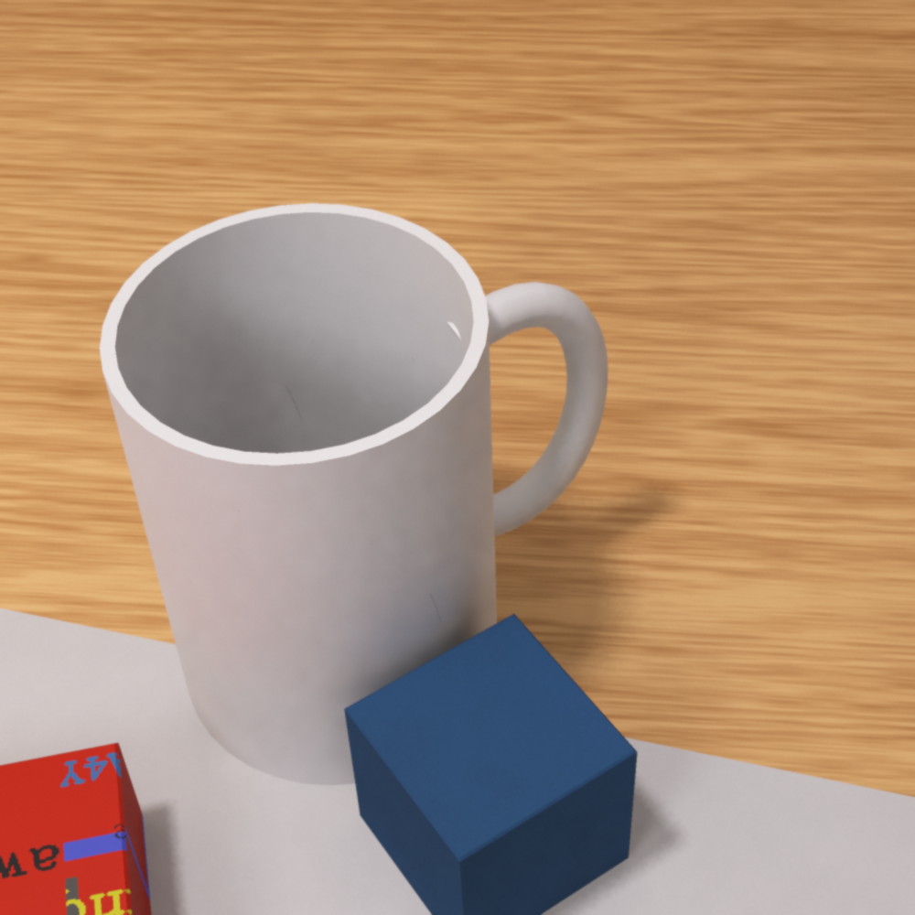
Ranking the block near 492,778 and the surface at 617,382 by distance from the camera, which comes out farther? -> The surface at 617,382.
What depth does the camera see the mug near 339,527 at? -> 31.6 cm.
The surface at 201,404 — depth? -> 37.7 cm.
How far does the camera sit from the surface at 230,167? -> 55.0 cm.
